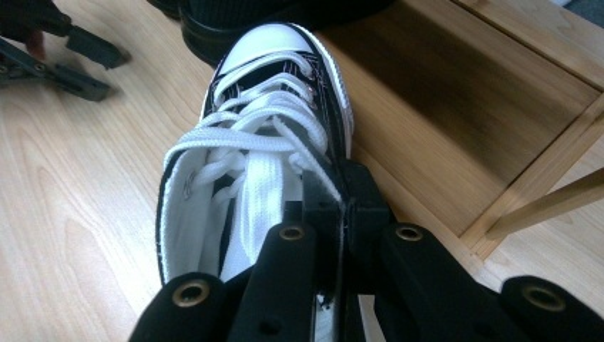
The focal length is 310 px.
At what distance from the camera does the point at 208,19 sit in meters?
0.238

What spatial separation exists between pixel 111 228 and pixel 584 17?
462 millimetres

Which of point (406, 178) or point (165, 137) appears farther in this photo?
point (165, 137)

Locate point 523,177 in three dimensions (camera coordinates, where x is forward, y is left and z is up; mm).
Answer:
(227, -164, -5)

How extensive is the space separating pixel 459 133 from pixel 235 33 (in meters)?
0.196

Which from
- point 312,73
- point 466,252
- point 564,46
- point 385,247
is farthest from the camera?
point 564,46

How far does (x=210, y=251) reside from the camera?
134mm

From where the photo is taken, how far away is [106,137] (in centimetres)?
26.6

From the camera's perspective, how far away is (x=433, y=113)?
0.841ft

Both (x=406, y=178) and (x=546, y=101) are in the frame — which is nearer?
(x=406, y=178)

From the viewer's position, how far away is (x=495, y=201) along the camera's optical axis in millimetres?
222

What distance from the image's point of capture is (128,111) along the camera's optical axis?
0.276 metres

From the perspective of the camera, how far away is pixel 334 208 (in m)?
0.082

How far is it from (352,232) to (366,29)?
272mm

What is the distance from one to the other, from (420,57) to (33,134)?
35.2 centimetres

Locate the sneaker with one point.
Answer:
(264, 134)

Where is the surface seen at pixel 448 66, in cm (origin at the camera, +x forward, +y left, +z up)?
(27.6, -13.1, 9.3)

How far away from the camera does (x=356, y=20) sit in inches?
11.99
